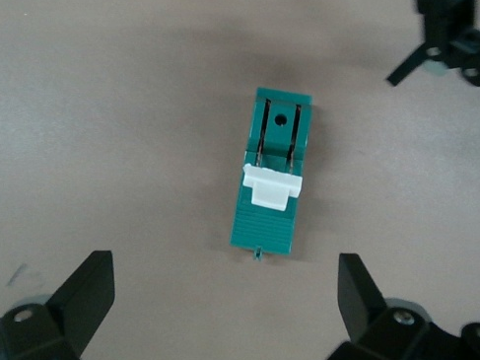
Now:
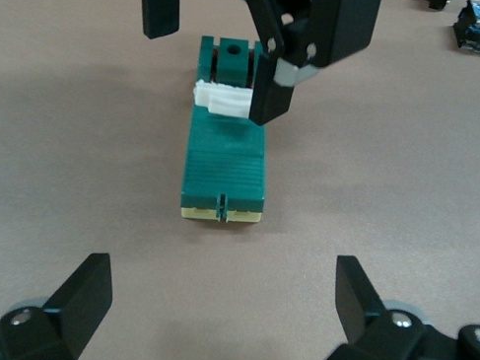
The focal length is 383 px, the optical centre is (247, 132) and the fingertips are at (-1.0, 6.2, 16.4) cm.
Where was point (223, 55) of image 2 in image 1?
[270, 126]
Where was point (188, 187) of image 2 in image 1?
[234, 238]
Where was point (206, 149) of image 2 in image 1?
[250, 211]
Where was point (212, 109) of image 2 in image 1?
[255, 194]
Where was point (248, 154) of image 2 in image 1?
[282, 216]
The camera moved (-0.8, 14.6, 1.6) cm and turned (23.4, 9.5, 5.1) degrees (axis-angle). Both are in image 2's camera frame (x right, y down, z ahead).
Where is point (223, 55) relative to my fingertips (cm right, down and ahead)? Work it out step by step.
In image 1: (270, 126)
Lens distortion: small
Corrected for the turn = (270, 126) rotated by (-23.4, -9.5, -5.1) degrees = (212, 292)
Parallax in y = 292 − 55 = 237 px
Pixels from centre = 292 − 132 = 160 px
Depth = (focal length × move down − pixels from centre × move ahead) ÷ parallax = (383 × 14.6 − 160 × 1.6) ÷ 237 = (5591.8 − 256) ÷ 237 = 5335.8 ÷ 237 = 22.5 cm
Right of the camera = (x − centre x) × depth ÷ focal length = (223 − 247) × 22.5 ÷ 383 = -1.4 cm
Down from the camera = (y − centre y) × depth ÷ focal length = (55 − 132) × 22.5 ÷ 383 = -4.5 cm
From the fingertips = (right, down, depth) − fingertips = (-1.4, -4.5, 22.5) − (-1.0, 6.2, 16.4) = (-0.4, -10.7, 6.1) cm
Between the fingers? no
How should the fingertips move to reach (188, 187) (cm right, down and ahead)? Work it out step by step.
In image 1: (234, 238)
Lens distortion: small
Corrected for the turn = (234, 238) rotated by (-23.4, -9.5, -5.1) degrees = (178, 450)
Parallax in y = 450 − 187 = 263 px
Pixels from centre = 450 − 132 = 318 px
Depth = (focal length × move down − pixels from centre × move ahead) ÷ parallax = (383 × 14.6 − 318 × 1.6) ÷ 263 = (5591.8 − 508.8) ÷ 263 = 5083 ÷ 263 = 19.3 cm
Right of the camera = (x − centre x) × depth ÷ focal length = (188 − 247) × 19.3 ÷ 383 = -3.0 cm
Down from the camera = (y − centre y) × depth ÷ focal length = (187 − 132) × 19.3 ÷ 383 = 2.8 cm
From the fingertips = (right, down, depth) − fingertips = (-3.0, 2.8, 19.3) − (-1.0, 6.2, 16.4) = (-2.0, -3.4, 2.9) cm
Between the fingers? no
